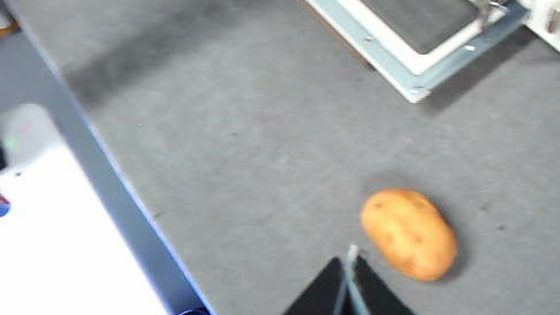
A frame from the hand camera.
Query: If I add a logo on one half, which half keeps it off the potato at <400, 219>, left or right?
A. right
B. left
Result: B
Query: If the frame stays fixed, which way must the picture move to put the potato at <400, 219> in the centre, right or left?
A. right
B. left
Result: B
